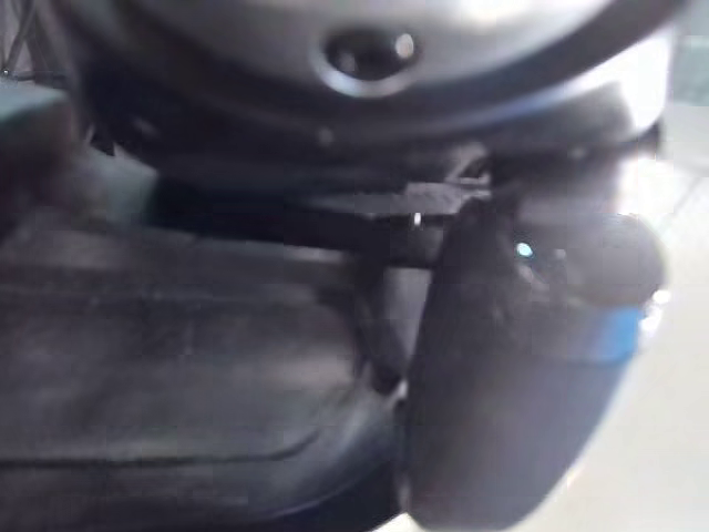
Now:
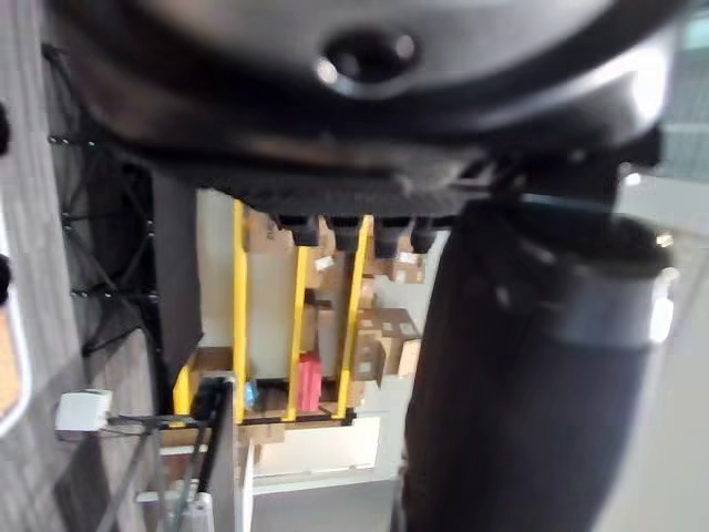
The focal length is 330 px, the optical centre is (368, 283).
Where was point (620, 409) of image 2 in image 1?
moved
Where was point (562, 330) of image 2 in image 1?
moved
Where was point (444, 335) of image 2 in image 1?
on the gripper
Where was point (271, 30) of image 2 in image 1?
moved
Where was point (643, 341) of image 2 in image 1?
moved
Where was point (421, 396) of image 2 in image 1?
on the gripper
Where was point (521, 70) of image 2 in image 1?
on the gripper
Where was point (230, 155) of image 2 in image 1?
on the gripper
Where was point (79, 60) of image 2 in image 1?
on the gripper
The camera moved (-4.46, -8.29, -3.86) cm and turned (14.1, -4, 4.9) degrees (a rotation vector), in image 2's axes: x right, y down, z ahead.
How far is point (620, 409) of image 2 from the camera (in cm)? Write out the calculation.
Same point in image 1: it moved, so can't triangulate
Depth by eye ≈ 4.7 cm
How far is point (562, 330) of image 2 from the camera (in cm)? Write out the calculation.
Same point in image 1: it moved, so can't triangulate
Depth by eye ≈ 4.5 cm
